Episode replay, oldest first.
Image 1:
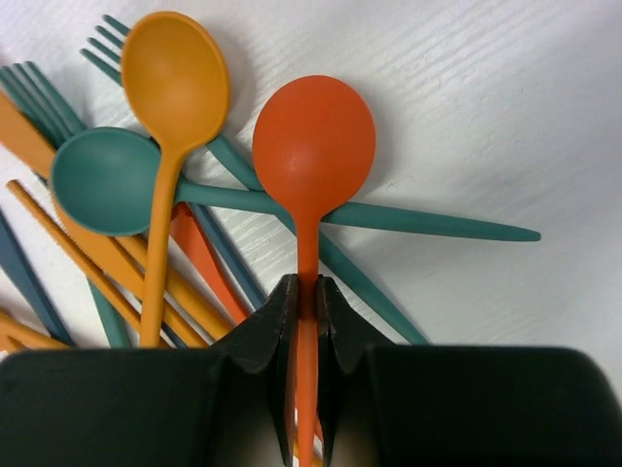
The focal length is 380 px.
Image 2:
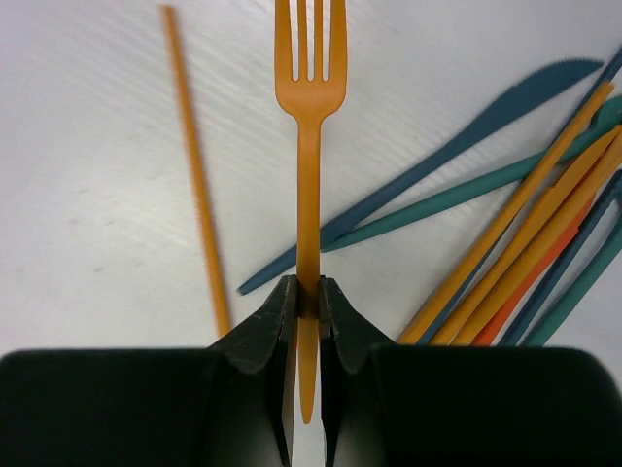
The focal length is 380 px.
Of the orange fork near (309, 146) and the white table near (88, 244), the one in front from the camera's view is the orange fork.
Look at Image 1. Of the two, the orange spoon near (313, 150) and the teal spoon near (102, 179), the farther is the teal spoon.
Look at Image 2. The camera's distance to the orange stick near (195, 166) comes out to 169mm.
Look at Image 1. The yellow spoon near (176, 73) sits 130mm from the camera.
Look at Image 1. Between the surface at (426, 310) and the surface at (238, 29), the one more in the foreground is the surface at (238, 29).
